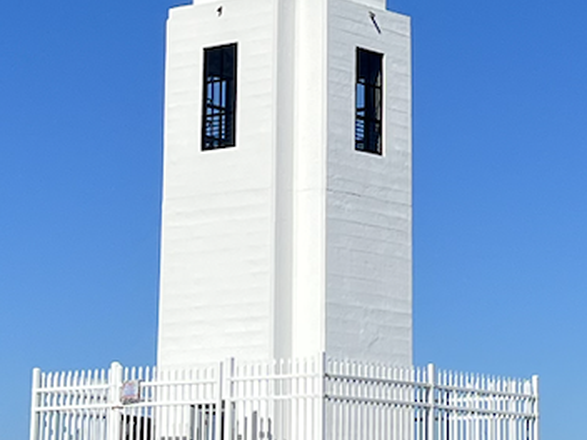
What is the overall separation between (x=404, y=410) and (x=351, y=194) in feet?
10.5

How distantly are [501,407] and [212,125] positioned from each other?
207 inches

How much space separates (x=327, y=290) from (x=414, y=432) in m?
2.29

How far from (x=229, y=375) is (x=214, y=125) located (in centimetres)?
390

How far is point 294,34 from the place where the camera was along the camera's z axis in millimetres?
22978

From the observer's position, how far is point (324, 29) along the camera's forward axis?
22.8 metres

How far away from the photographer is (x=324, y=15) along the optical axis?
2279cm

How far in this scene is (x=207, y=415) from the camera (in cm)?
2162

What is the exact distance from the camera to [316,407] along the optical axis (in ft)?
66.0

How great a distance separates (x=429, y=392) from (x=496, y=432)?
1.06 metres

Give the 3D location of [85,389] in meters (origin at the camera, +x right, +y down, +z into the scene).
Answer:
(-2.50, 2.04, 21.79)

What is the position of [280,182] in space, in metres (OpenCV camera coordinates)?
(-0.16, -0.47, 22.61)

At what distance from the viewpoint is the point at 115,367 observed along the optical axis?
2159cm

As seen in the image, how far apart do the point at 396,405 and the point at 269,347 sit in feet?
6.71

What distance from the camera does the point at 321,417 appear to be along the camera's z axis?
19873 millimetres

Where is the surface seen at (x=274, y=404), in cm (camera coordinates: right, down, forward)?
(-22, 212, 2085)

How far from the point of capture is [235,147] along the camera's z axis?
22899 mm

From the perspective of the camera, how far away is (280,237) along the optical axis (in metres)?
22.5
